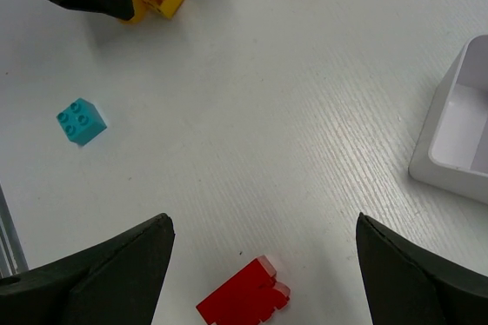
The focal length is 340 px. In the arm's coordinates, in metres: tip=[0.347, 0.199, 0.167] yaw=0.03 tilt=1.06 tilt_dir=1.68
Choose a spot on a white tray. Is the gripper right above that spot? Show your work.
White tray: at (485, 149)
Going straight down, the gripper lands at: (296, 233)
Offset right in the picture: about 0.149 m
Offset up in the picture: about 0.064 m
Picture right, in the arm's axes = (cos(yaw), sin(yaw)) = (cos(0.03), sin(0.03)) = (1.000, 0.030)
Picture up, in the arm's axes = (-sin(yaw), cos(yaw)) = (-0.030, 1.000)
Move = offset right * picture right + offset up * picture up = 0.149 * (1.000, 0.030) + 0.064 * (-0.030, 1.000) = (0.147, 0.068) m
Target = tip + move = (0.347, 0.199) + (0.147, 0.068) = (0.494, 0.267) m
Length of the move = sqrt(0.147^2 + 0.068^2) = 0.162 m
Lined up (within 0.02 m)? 0.162 >= 0.02, so no
